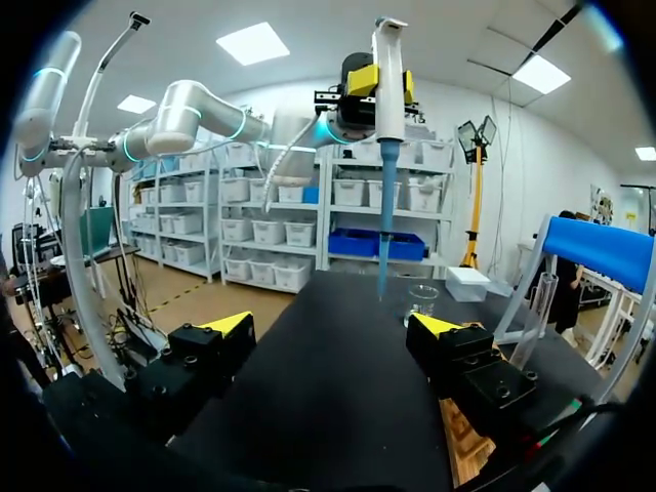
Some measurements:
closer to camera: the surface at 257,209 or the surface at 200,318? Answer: the surface at 200,318
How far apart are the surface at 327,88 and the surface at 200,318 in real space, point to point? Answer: 9.3 feet
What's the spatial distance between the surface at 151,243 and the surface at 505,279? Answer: 16.9 feet
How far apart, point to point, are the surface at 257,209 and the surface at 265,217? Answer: 0.5 feet
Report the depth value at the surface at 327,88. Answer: 7.2 feet
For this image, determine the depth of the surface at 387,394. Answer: 0.8 feet
